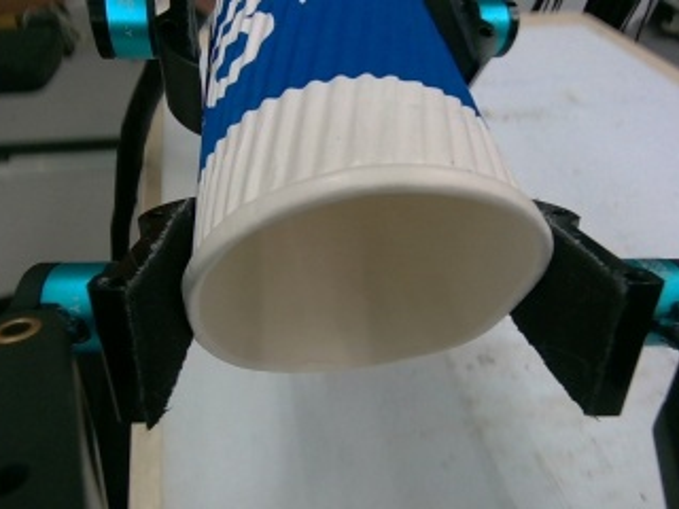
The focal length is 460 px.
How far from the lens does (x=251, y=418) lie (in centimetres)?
21.1

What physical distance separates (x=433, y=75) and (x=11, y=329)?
0.265 ft

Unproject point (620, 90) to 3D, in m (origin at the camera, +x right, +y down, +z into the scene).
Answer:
(0.278, -0.163, 0.469)

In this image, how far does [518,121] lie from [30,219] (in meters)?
1.197

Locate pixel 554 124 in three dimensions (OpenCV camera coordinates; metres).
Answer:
(0.188, -0.115, 0.413)

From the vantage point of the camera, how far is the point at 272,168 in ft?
0.232

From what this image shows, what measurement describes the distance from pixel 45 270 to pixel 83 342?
16mm

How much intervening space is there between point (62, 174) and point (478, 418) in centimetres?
138.3

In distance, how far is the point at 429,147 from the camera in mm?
70

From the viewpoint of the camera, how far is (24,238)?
1.093 metres

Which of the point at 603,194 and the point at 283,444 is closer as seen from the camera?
the point at 283,444

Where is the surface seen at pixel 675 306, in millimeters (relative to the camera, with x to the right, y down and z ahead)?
(56, 9, 80)

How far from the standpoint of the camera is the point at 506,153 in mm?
377

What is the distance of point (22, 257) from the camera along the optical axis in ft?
3.448

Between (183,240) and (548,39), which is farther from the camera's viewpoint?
(548,39)

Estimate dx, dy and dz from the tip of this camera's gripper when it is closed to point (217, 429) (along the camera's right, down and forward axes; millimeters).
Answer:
(-58, 73, 93)

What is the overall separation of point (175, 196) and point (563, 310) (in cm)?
27.8

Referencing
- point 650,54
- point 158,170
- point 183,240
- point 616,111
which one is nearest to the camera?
point 183,240

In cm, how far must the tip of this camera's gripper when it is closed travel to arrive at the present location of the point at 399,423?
12.7

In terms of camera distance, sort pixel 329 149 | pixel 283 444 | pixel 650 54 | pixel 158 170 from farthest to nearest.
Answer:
pixel 650 54 > pixel 158 170 > pixel 283 444 > pixel 329 149

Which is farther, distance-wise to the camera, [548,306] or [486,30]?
[486,30]

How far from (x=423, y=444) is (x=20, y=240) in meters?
1.210

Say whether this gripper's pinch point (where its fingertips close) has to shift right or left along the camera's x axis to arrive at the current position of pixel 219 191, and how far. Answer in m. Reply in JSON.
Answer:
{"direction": "left", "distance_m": 0.024}

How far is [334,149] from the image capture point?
0.224ft

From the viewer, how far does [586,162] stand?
376 mm

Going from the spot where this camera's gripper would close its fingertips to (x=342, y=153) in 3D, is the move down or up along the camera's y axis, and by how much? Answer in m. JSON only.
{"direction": "up", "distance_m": 0.021}

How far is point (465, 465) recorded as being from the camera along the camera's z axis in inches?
8.04
